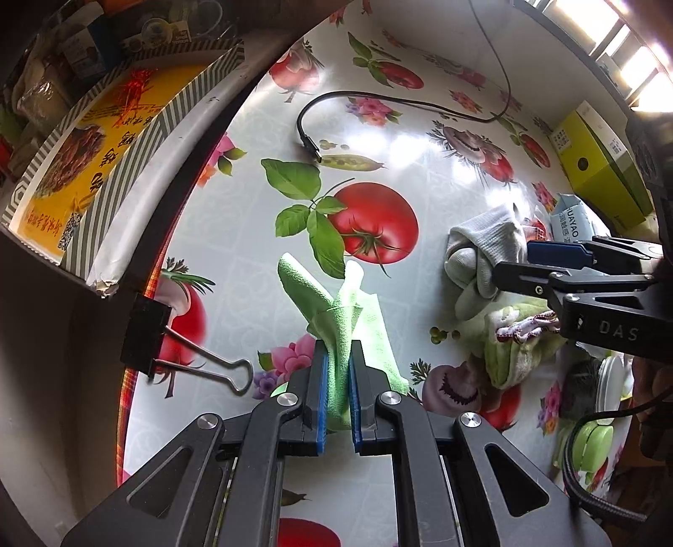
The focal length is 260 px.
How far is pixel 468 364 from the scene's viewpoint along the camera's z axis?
16.4 cm

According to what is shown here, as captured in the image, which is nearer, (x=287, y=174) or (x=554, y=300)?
(x=554, y=300)

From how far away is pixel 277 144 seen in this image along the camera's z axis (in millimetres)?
186

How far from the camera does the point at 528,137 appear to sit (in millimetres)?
286

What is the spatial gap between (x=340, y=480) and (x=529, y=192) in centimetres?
34.8

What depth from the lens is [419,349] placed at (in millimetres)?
162

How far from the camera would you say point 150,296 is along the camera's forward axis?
0.466ft

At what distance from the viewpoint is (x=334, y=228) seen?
0.17 meters

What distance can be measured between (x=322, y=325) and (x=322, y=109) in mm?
206

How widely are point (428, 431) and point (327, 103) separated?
26.6 centimetres

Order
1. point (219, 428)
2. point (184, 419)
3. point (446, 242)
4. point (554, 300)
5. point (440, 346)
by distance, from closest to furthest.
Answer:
point (219, 428), point (554, 300), point (184, 419), point (440, 346), point (446, 242)

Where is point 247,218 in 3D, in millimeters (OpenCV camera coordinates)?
(-60, -44, 167)

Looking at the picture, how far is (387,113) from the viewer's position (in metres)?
0.22

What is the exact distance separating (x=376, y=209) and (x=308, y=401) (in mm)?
147

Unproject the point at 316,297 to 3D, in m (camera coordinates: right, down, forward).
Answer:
(-0.008, 0.007, 0.112)

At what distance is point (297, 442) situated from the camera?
66 millimetres

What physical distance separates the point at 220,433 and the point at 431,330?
0.15 metres

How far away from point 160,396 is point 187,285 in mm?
76

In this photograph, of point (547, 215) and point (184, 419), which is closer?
point (184, 419)

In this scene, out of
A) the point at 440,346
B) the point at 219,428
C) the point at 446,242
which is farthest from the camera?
the point at 446,242

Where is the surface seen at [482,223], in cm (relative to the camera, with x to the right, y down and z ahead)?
(10.6, -4.2, 16.1)

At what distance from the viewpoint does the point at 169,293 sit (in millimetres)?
145
